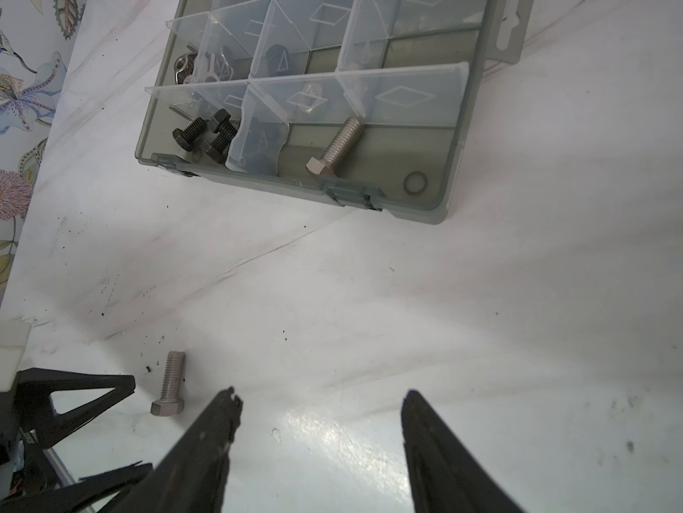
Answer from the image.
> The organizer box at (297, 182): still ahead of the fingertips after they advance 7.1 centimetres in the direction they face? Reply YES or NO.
YES
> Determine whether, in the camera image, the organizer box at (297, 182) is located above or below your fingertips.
above
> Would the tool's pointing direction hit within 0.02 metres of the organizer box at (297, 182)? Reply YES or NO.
NO
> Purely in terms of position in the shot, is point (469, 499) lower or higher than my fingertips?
lower
